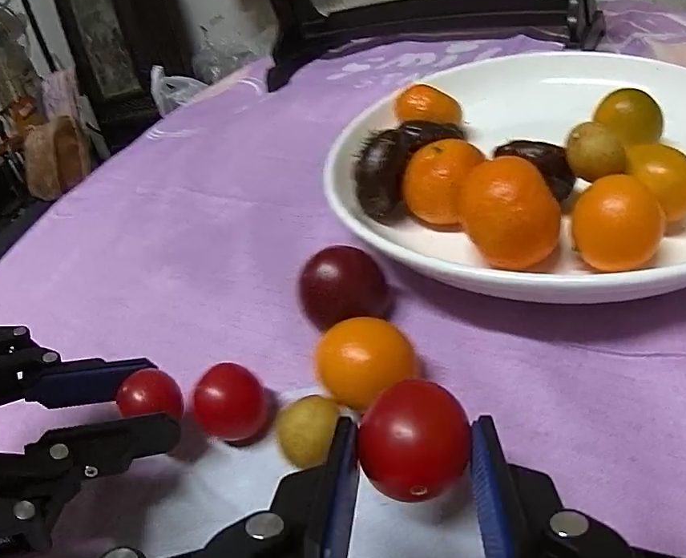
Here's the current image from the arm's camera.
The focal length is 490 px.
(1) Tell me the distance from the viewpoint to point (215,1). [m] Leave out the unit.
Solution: 1.381
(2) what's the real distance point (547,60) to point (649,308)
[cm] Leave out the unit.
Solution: 22.6
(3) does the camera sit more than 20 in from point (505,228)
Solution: no
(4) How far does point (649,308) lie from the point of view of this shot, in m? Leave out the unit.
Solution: 0.166
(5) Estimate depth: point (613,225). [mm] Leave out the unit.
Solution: 161
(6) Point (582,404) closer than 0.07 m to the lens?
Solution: no
